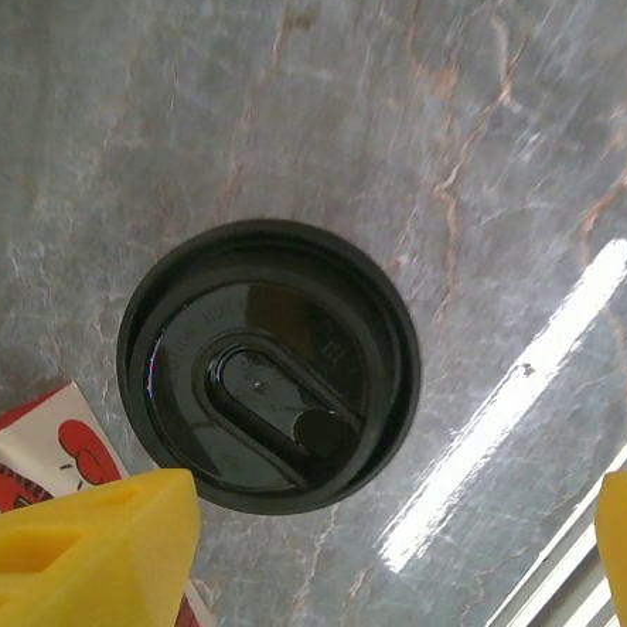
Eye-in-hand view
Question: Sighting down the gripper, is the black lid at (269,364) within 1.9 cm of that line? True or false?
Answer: False

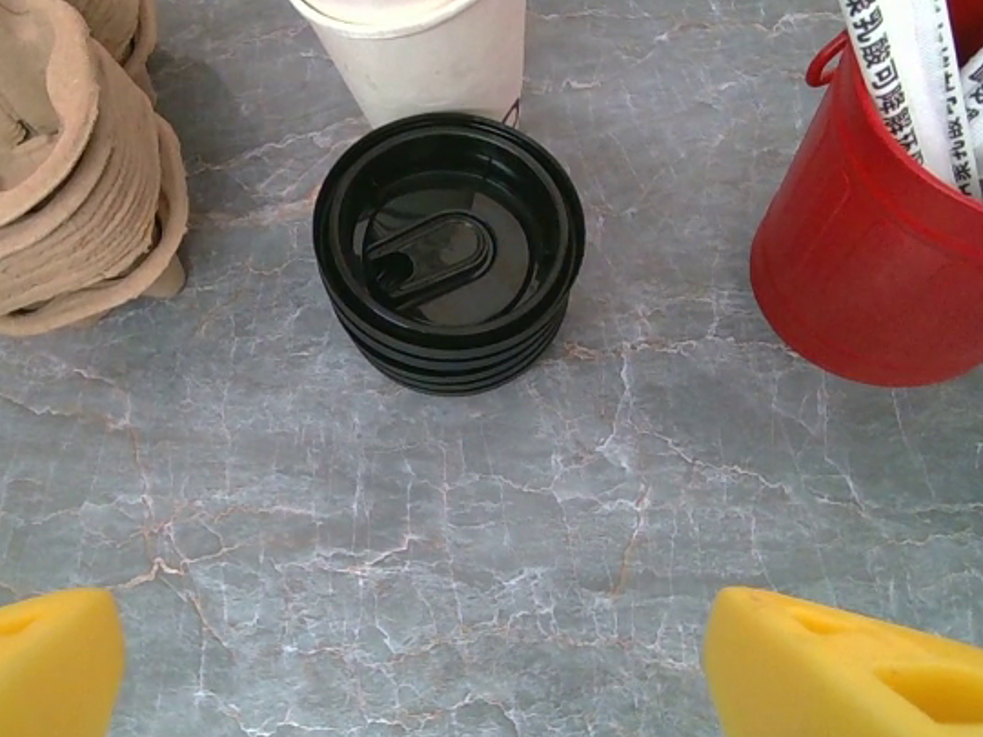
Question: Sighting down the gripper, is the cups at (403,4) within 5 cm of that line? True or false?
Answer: False

